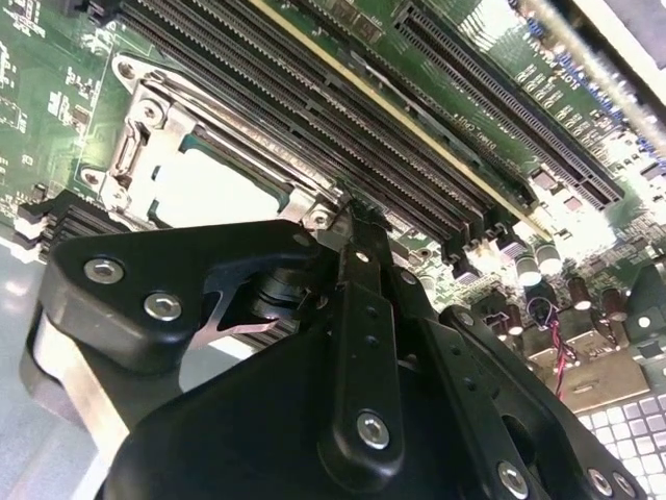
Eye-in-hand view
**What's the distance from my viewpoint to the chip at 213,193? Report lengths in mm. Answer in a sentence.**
The camera's distance to the chip at 213,193 comes out to 154 mm.

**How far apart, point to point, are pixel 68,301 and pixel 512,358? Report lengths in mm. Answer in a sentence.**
distance from pixel 68,301 to pixel 512,358 is roughly 100 mm

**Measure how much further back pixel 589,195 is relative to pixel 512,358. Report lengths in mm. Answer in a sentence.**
Pixel 589,195 sits deeper in the scene than pixel 512,358, by 21 mm.

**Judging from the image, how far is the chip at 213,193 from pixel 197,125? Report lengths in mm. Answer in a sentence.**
As the crow flies, the chip at 213,193 to pixel 197,125 is 26 mm.

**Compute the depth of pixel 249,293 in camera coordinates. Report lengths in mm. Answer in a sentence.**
In camera coordinates, pixel 249,293 has a depth of 110 mm.

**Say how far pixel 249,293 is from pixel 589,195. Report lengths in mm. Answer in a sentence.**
The distance from pixel 249,293 to pixel 589,195 is 108 mm.

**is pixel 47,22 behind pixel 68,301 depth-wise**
yes

